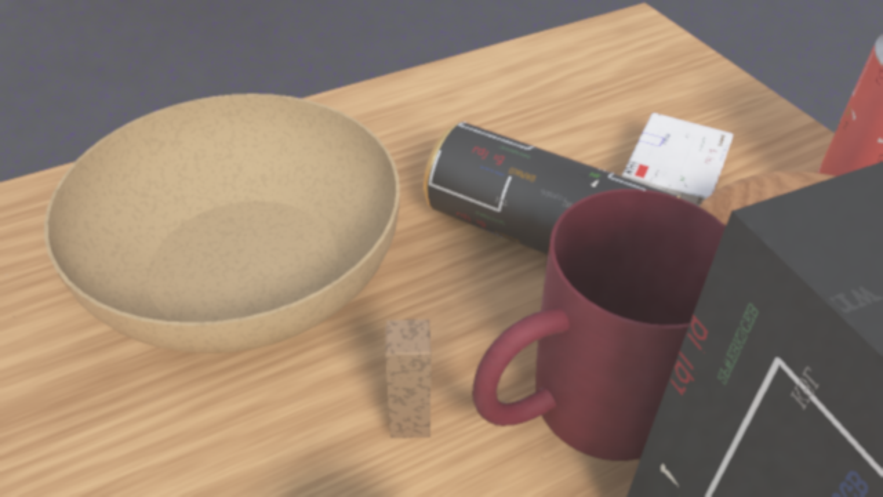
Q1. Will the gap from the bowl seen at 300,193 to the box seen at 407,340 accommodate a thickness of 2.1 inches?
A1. No

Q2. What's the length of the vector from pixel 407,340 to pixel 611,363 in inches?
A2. 3.2

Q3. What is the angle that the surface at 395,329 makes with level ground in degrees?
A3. 1

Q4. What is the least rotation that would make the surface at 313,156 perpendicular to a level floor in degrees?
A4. 38

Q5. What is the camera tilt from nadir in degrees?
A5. 45

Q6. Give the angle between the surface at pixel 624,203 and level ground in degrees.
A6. 90

